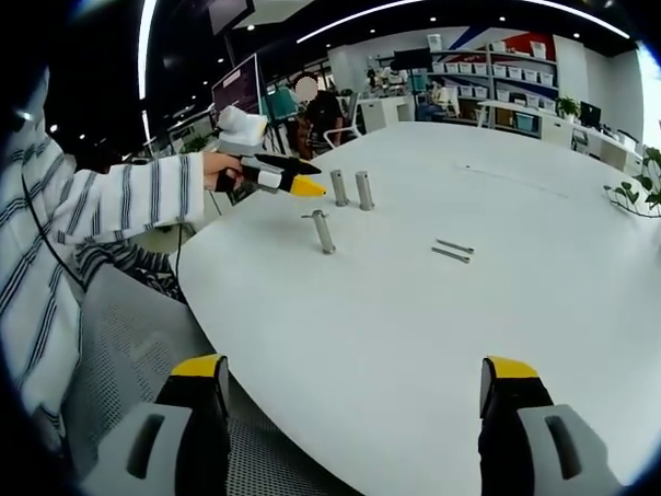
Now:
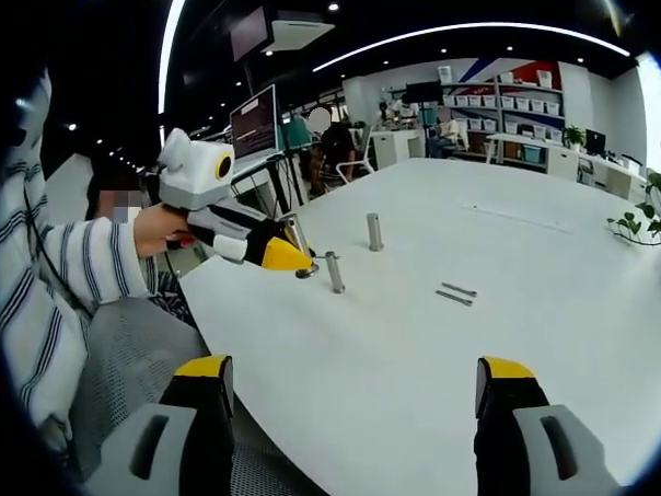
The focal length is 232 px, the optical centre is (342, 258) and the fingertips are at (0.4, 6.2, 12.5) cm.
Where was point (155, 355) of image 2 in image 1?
[150, 338]
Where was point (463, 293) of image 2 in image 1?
[459, 250]
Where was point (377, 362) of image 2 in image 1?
[371, 323]
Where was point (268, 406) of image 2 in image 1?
[262, 375]
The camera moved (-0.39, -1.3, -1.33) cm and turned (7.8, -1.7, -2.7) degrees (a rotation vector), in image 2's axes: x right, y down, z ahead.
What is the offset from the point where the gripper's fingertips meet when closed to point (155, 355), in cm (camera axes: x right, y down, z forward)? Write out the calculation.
Same point in image 1: (150, 338)
Lens distortion: too large to triangulate
Depth ≈ 19.6 cm
Right of the camera ≈ -23.0 cm
Down from the camera ≈ 11.9 cm
From the fingertips = (right, down, depth) − fingertips = (-23.0, 11.9, 19.6) − (0.4, 6.2, 12.5) = (-23.4, 5.7, 7.1) cm
Between the fingers? no
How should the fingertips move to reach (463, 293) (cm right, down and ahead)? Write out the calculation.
Same point in image 1: (459, 250)
Lens distortion: too large to triangulate
Depth ≈ 27.6 cm
Right of the camera ≈ 15.9 cm
Down from the camera ≈ 4.7 cm
From the fingertips = (right, down, depth) − fingertips = (15.9, 4.7, 27.6) − (0.4, 6.2, 12.5) = (15.5, -1.5, 15.1) cm
Between the fingers? no
